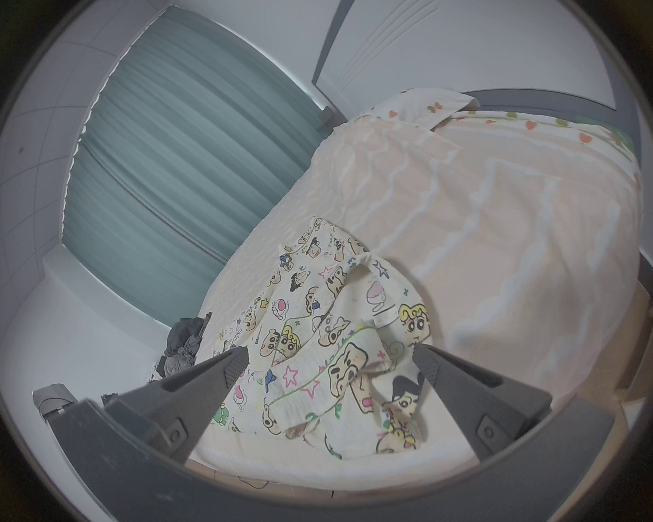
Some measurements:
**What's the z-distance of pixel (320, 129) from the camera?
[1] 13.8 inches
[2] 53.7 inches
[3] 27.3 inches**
[2] 53.7 inches

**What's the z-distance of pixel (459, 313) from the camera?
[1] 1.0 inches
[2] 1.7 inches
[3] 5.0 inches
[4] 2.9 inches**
[3] 5.0 inches

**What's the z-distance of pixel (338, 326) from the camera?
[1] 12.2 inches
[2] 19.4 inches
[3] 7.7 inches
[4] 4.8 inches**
[3] 7.7 inches

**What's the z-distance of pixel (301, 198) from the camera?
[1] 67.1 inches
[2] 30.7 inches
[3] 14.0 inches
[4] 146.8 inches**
[2] 30.7 inches

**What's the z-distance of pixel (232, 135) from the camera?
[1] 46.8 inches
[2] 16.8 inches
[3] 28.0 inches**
[1] 46.8 inches

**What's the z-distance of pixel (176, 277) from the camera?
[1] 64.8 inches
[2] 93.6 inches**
[1] 64.8 inches

